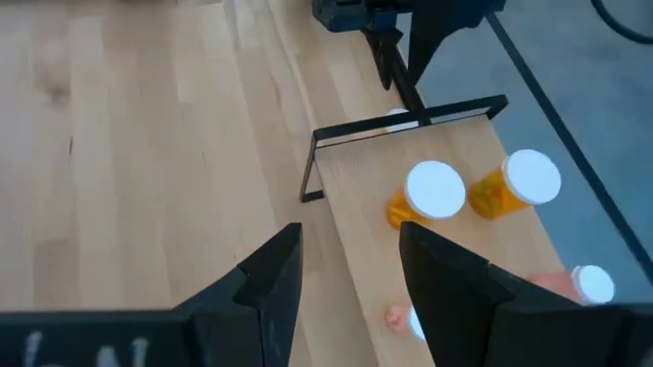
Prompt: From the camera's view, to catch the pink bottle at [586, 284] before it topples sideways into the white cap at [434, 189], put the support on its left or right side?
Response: Left

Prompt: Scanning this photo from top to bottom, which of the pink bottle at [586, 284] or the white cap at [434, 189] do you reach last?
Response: The pink bottle

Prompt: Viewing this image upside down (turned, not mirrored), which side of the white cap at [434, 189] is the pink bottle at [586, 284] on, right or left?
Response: Left

